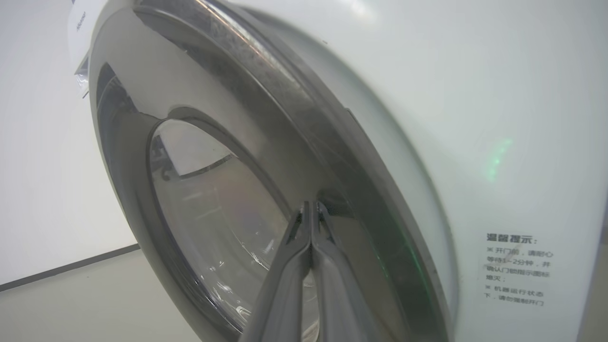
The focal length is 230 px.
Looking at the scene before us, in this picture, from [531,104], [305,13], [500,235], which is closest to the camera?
[531,104]

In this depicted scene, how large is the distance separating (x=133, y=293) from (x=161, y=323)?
0.293 m

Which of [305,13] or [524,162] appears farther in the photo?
[305,13]

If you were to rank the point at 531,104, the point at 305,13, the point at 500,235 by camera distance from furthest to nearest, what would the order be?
the point at 305,13 → the point at 500,235 → the point at 531,104

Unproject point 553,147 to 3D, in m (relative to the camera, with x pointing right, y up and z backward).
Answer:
(0.105, 0.009, -0.090)

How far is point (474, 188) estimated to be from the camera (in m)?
0.112

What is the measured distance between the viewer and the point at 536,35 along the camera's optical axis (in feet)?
0.272

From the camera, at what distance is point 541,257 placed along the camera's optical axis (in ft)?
0.340

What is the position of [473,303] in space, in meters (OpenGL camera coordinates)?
(0.104, -0.080, -0.133)

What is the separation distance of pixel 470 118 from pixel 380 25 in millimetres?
63

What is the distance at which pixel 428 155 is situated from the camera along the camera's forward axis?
0.397ft

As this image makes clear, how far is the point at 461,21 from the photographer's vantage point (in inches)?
3.74

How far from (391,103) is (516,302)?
0.125 m

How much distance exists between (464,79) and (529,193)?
0.059 metres

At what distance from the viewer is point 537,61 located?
0.085 m

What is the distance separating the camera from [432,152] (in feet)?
0.390

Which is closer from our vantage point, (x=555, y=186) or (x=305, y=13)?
(x=555, y=186)

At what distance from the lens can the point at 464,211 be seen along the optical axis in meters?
0.119

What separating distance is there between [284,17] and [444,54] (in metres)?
0.093

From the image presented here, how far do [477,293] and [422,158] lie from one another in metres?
0.087

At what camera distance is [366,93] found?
13.0 cm

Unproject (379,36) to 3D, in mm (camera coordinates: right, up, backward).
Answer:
(40, 67, -115)
